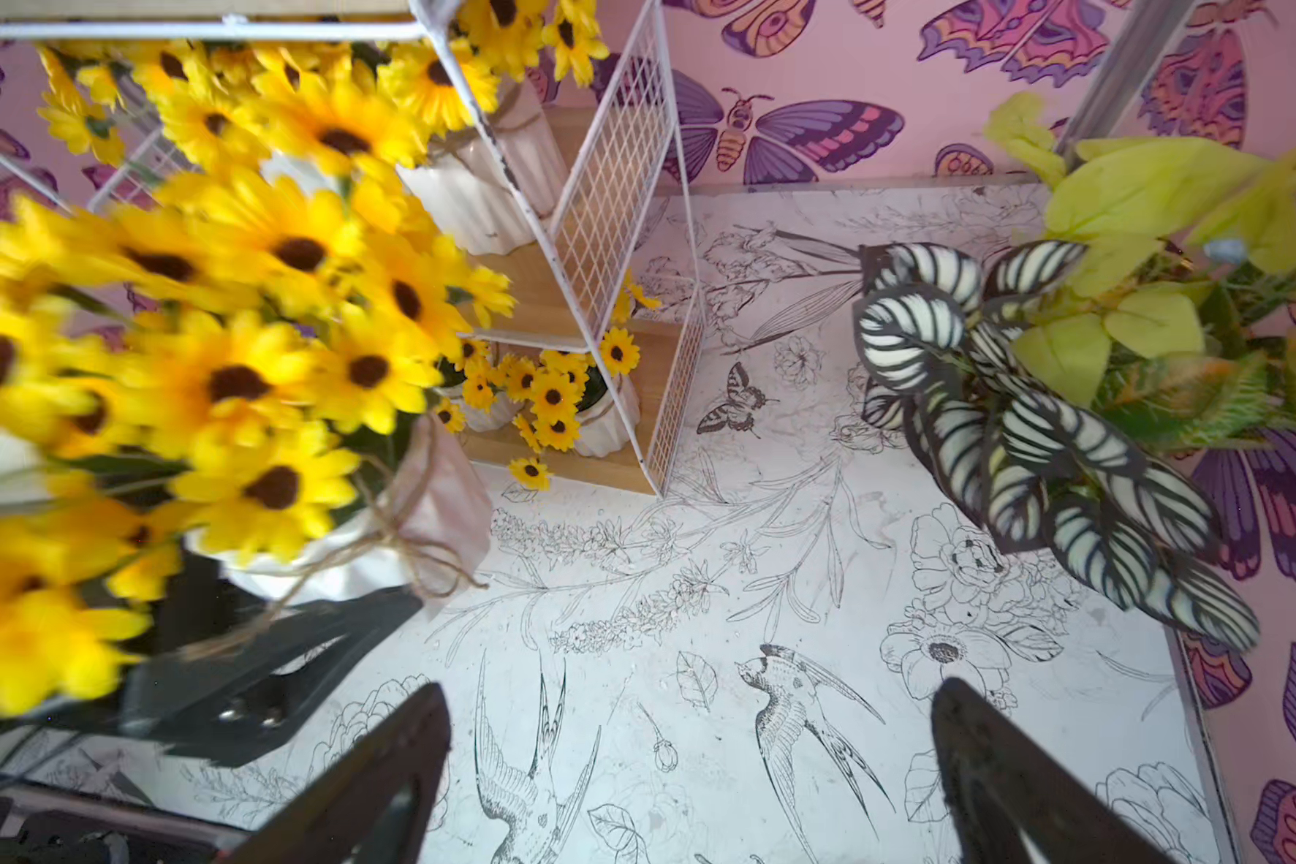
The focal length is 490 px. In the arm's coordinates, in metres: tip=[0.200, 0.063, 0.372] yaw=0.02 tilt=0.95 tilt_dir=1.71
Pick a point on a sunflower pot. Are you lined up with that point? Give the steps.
Sunflower pot: at (441, 504)
Going straight down, the gripper lands at: (765, 703)
Offset right in the picture: about -0.117 m
Offset up in the picture: about 0.068 m
Picture right, in the arm's axes = (cos(yaw), sin(yaw)) = (cos(0.02), sin(0.02)) = (1.000, 0.020)
Picture up, in the arm's axes = (-sin(yaw), cos(yaw)) = (-0.020, 1.000)
Move = offset right * picture right + offset up * picture up = -0.117 * (1.000, 0.020) + 0.068 * (-0.020, 1.000) = (-0.118, 0.066) m
Target = tip + move = (0.200, 0.063) + (-0.118, 0.066) = (0.082, 0.129) m
Length of the move = sqrt((-0.118)^2 + 0.066^2) = 0.135 m
Lined up (within 0.02 m)? 0.135 >= 0.02, so no
